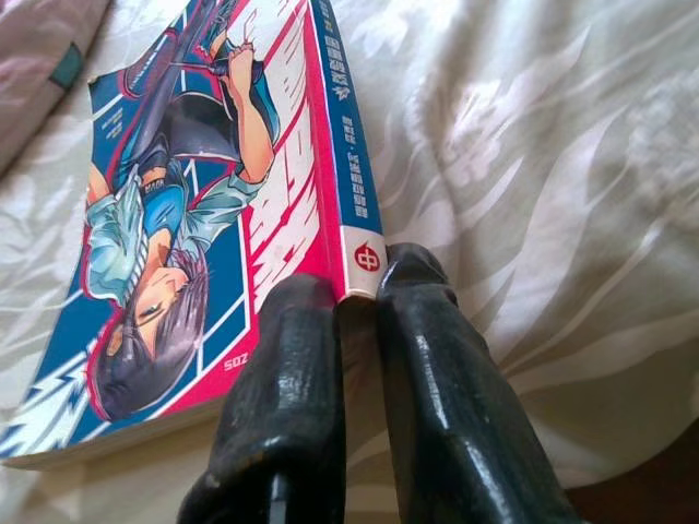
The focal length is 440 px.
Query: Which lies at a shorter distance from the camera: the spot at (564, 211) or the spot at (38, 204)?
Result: That's the spot at (564, 211).
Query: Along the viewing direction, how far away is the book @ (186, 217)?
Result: Somewhere near 18.2 centimeters.
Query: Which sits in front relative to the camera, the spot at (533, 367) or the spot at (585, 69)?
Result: The spot at (533, 367), by the look of it.
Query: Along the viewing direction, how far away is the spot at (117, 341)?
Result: Approximately 17.3 centimeters.
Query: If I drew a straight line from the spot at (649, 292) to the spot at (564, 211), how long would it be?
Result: 4.4 centimeters or so.
